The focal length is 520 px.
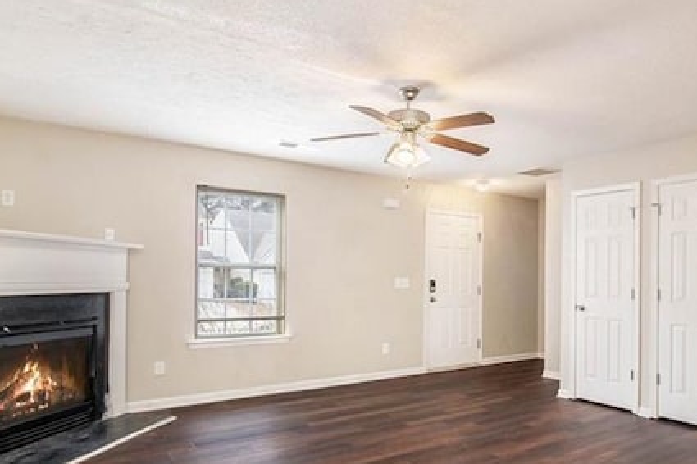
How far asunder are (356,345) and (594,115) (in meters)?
3.70

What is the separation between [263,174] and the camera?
5753mm

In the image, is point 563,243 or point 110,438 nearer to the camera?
point 110,438

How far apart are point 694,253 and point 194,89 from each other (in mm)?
4253

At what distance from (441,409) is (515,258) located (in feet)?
11.5

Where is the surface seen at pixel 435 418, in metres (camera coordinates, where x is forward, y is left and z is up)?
(4.50, -0.79, -1.69)

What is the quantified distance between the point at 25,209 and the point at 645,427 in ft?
18.3

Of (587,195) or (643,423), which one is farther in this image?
(587,195)

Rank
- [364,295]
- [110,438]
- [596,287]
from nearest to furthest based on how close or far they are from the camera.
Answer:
1. [110,438]
2. [596,287]
3. [364,295]

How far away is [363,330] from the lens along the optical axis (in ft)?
20.5

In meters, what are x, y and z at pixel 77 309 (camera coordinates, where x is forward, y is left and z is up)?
(4.43, 2.16, -0.64)

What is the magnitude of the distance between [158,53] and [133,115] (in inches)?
54.7

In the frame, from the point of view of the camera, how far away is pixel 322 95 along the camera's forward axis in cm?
375

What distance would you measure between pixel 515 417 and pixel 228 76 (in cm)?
366

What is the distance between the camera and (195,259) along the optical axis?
17.6 feet

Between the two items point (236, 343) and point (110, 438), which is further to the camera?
point (236, 343)

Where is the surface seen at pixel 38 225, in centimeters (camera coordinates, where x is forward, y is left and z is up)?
(470, 258, 4)

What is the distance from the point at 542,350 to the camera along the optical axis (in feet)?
25.5

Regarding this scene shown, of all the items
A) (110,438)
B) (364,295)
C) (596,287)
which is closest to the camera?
(110,438)

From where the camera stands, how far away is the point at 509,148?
4990mm

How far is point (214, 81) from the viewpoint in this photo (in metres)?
3.60

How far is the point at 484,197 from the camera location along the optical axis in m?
7.40

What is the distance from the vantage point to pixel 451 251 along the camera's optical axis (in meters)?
7.01
